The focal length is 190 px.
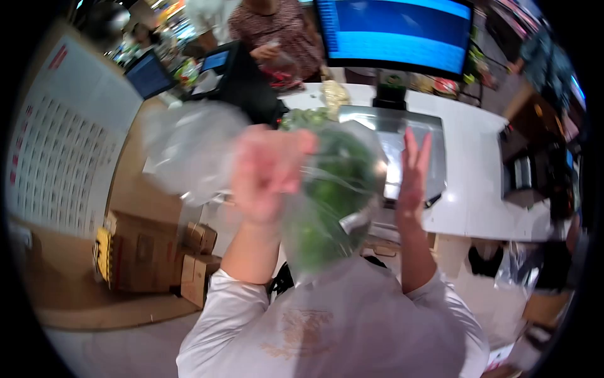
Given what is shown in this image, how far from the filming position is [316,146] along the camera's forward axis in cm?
17.9

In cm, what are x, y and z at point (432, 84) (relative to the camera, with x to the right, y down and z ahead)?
(87.6, -66.1, 93.9)

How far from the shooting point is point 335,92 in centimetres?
66.0

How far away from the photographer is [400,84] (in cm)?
49.6

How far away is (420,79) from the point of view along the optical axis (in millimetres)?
988

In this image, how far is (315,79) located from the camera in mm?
1119

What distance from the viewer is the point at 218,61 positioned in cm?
47.3

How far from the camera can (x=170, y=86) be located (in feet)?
2.208

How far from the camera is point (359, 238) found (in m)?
0.258

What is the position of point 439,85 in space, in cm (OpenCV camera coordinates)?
(90.3, -64.1, 90.0)

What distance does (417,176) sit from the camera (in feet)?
0.798
